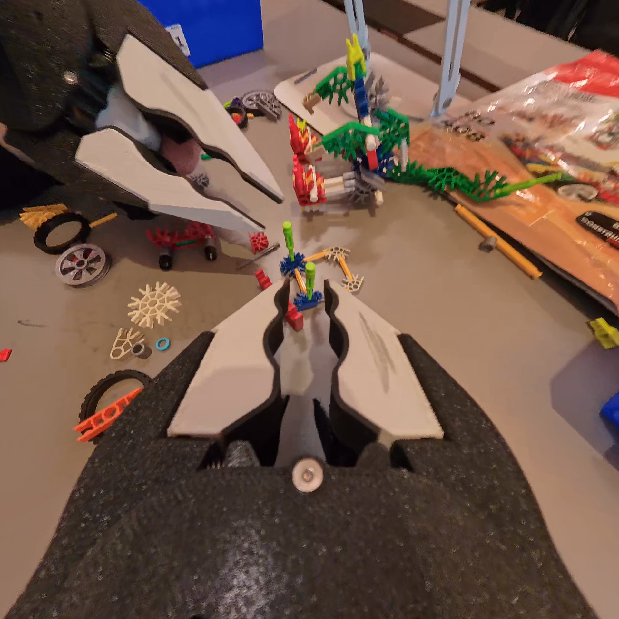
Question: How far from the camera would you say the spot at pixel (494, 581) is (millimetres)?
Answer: 39

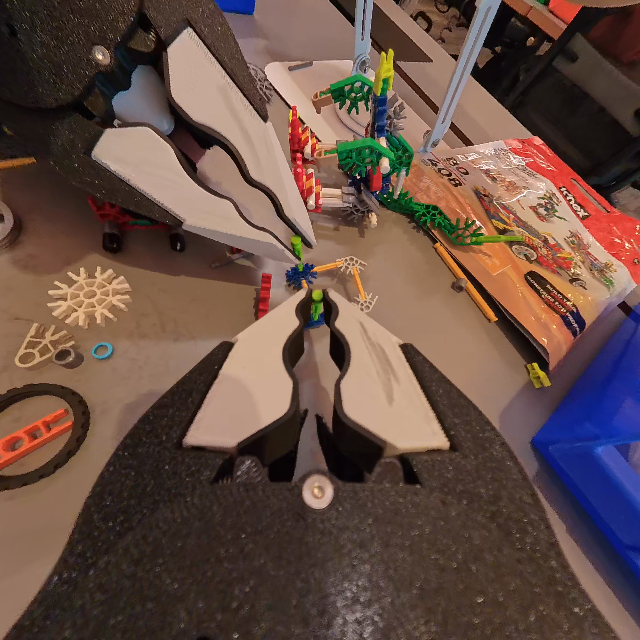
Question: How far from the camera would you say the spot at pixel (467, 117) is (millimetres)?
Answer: 395

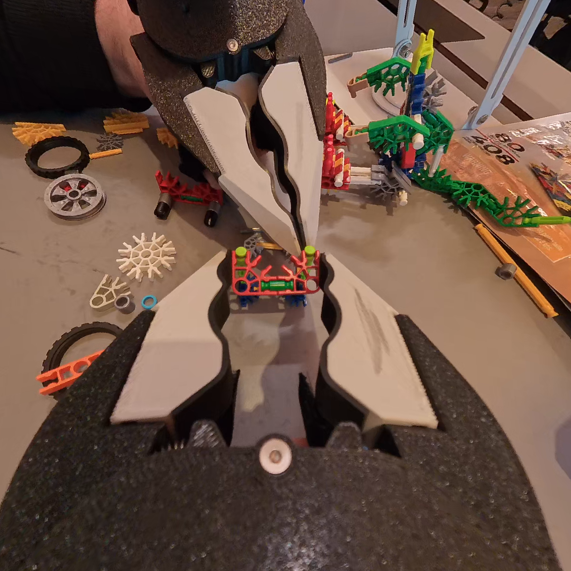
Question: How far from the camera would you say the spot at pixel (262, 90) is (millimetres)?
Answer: 139

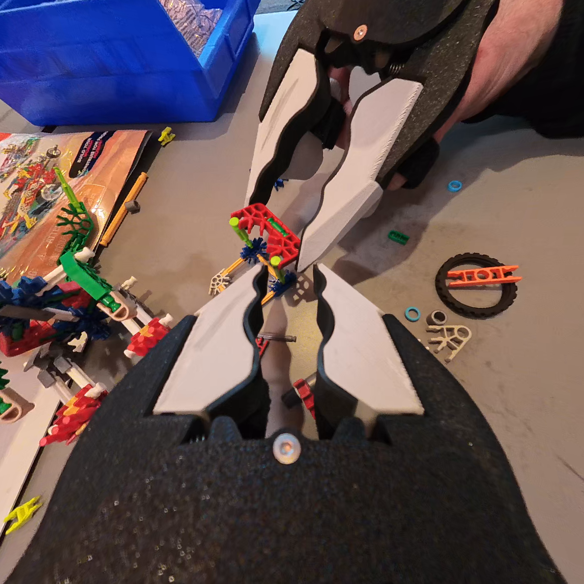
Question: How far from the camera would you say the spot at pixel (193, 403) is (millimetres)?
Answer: 64

